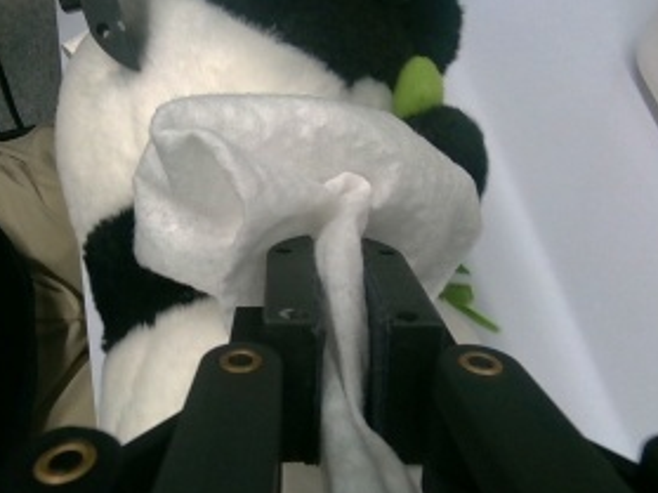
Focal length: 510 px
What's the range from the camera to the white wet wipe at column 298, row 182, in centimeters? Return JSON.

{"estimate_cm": 9.7}

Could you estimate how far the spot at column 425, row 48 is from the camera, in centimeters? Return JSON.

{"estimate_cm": 15.3}

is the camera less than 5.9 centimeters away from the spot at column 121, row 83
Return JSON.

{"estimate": false}

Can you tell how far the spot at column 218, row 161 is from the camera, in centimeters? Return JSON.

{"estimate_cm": 9.3}

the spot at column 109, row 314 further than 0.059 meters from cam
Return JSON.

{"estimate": true}

